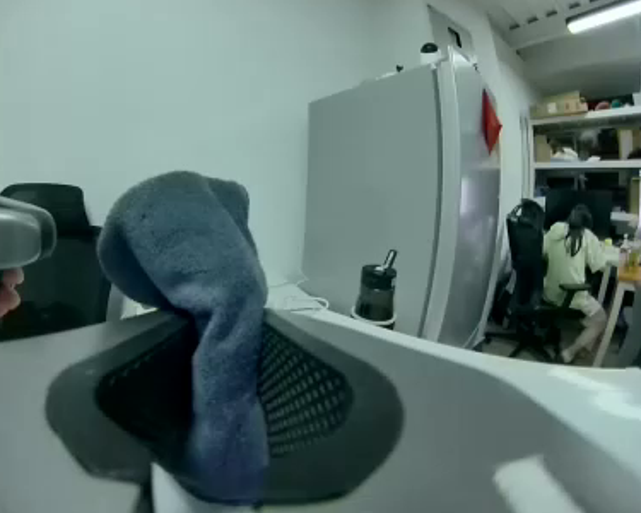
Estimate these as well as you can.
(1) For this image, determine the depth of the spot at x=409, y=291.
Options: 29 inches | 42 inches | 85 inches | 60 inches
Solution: 29 inches
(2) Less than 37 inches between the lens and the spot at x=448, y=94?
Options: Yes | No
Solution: Yes
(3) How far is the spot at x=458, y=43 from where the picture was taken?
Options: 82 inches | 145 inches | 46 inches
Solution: 46 inches
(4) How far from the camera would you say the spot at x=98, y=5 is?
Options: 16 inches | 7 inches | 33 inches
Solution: 16 inches
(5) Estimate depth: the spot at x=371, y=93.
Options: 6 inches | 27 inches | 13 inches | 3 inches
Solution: 27 inches
